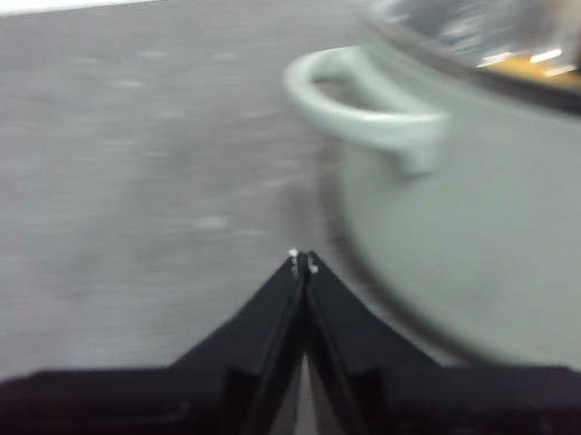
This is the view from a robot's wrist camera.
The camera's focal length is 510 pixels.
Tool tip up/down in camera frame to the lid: up
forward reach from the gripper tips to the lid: 23.3 cm
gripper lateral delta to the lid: 15.5 cm to the right
